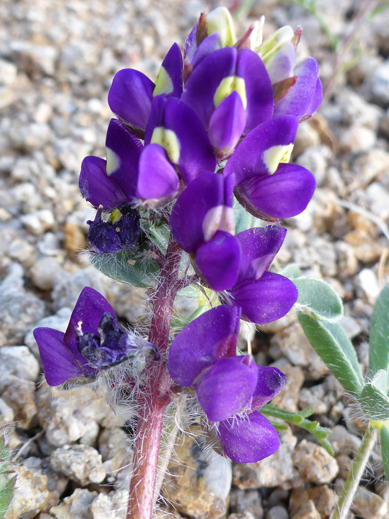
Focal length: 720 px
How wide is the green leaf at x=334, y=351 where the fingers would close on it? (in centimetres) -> Maybe 0.4 centimeters.
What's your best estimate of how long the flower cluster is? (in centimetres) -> 4.8 centimeters, roughly.
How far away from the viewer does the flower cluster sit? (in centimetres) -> Its depth is about 7.4 centimeters.
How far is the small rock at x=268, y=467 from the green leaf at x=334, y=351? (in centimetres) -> It's about 1.8 centimeters.
